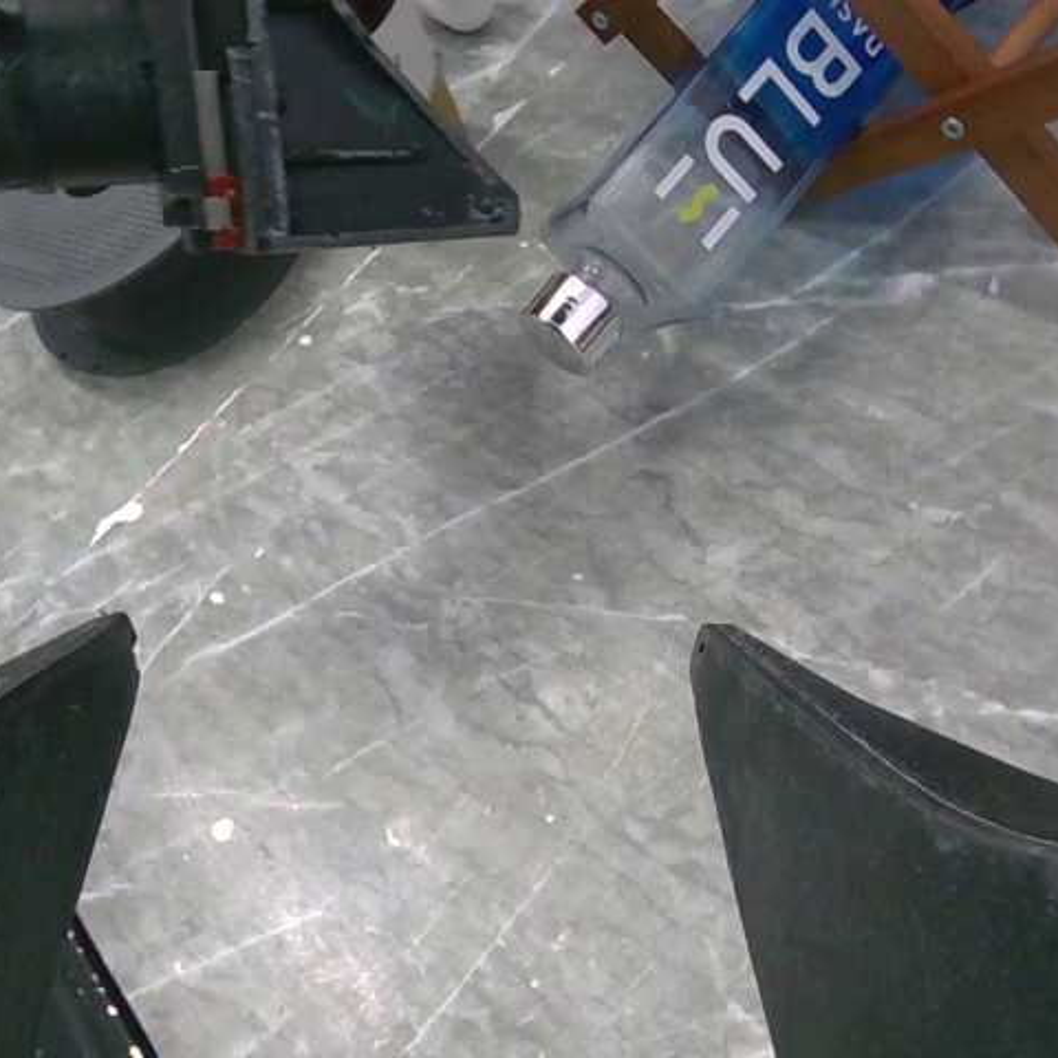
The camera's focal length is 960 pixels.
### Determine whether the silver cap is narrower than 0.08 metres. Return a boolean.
True

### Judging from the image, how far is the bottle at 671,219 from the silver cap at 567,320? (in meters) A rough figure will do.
0.05 metres.

